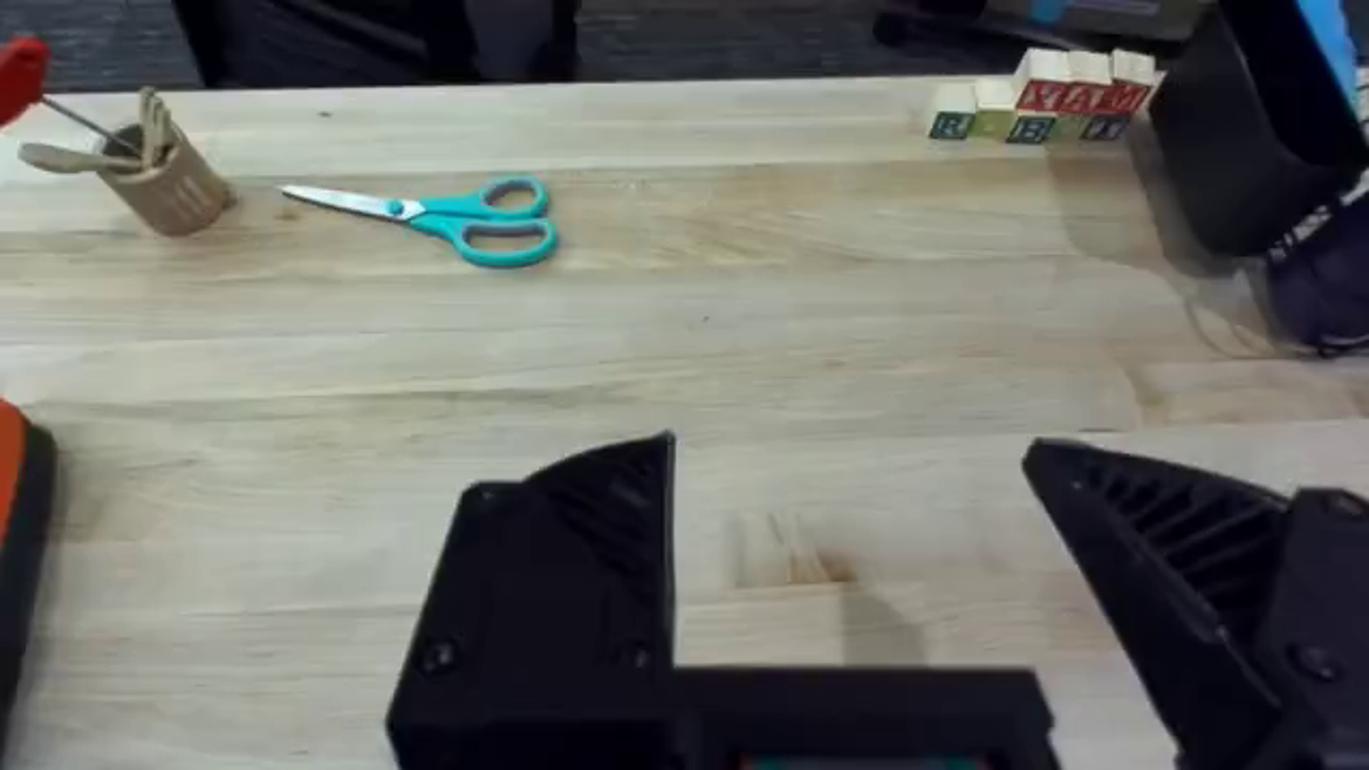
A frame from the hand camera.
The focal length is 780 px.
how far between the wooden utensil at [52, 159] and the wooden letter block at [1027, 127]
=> 671 millimeters
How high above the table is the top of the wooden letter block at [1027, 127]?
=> 23 millimeters
